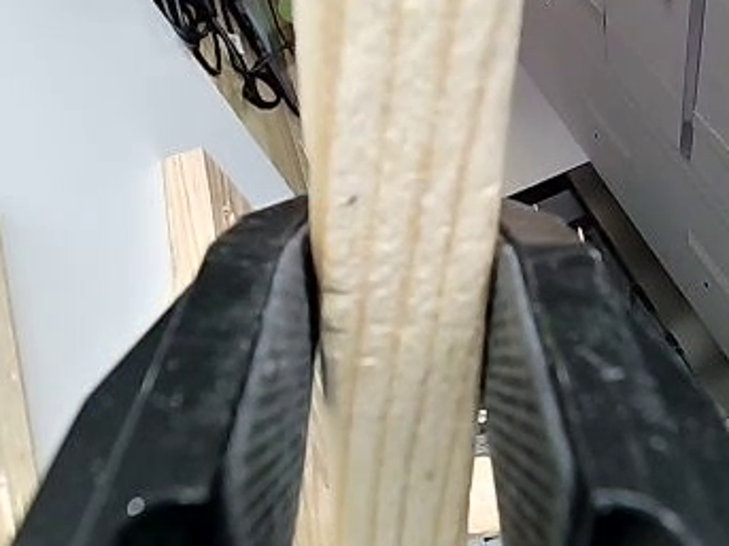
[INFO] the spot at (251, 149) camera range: 560 millimeters
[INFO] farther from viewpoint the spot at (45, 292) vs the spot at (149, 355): the spot at (45, 292)
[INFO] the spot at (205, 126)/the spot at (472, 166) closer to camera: the spot at (472, 166)
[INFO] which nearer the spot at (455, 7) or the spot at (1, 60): the spot at (455, 7)
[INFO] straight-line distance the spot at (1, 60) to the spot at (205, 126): 216 millimeters
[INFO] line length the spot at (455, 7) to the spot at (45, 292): 205 millimeters
